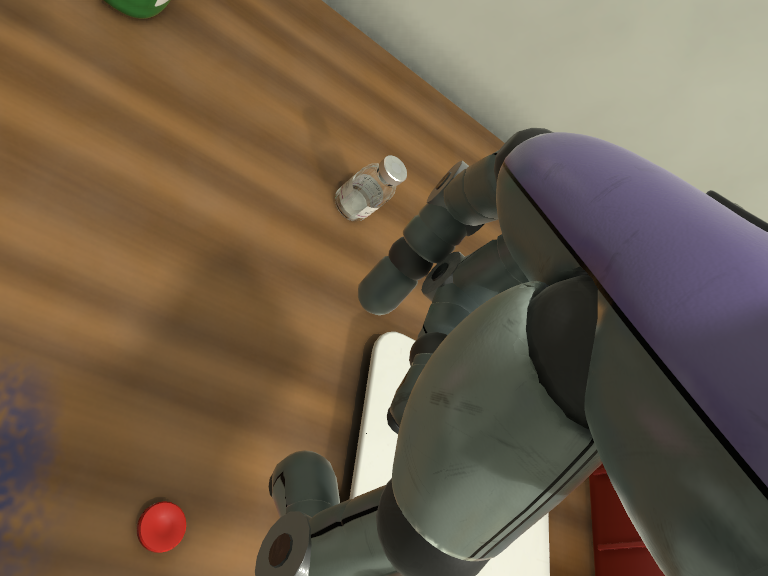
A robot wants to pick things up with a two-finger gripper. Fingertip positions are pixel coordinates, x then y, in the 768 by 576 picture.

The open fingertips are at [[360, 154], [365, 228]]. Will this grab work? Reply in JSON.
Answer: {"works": true}

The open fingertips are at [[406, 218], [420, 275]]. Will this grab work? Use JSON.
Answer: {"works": false, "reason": "misses"}

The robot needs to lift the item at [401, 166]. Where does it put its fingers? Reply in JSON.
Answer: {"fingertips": [[344, 163], [388, 219]]}

